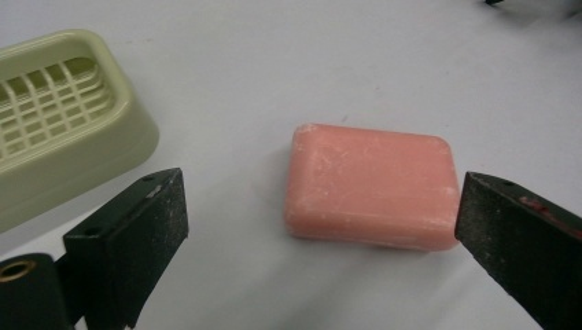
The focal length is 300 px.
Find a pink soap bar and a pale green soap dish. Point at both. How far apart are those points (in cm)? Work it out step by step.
Pink soap bar: at (372, 186), depth ~ 12.6 cm
Pale green soap dish: at (80, 129), depth ~ 13.4 cm
Offset in the image plane ~ 13.3 cm
Depth offset = 13.4 - 12.6 = 0.8 cm
Total distance = sqrt(offset in the image plane**2 + depth offset**2) = sqrt(13.3**2 + 0.8**2) = 13.3 cm
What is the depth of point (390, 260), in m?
0.14
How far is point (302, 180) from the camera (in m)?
0.13
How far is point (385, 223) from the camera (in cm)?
12.0
